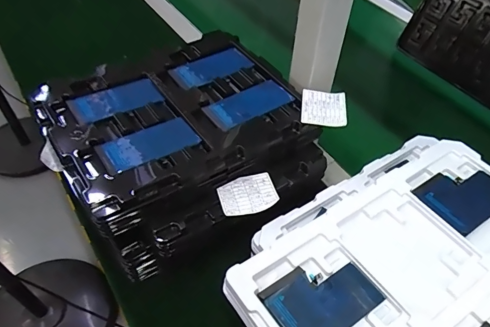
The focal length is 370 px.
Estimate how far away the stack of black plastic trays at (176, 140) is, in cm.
44.5
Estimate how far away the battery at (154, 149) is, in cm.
38.8
